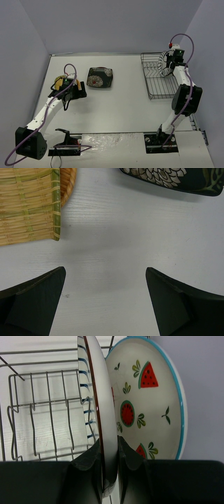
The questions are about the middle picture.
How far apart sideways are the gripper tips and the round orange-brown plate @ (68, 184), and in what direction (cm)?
6 centimetres to the left to line up with the round orange-brown plate @ (68, 184).

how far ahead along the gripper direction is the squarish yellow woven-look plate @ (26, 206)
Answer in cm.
8 centimetres forward.

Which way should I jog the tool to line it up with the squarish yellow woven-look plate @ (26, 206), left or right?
Left, I think.

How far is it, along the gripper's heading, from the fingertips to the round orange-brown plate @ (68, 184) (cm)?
12 centimetres along the approach axis.

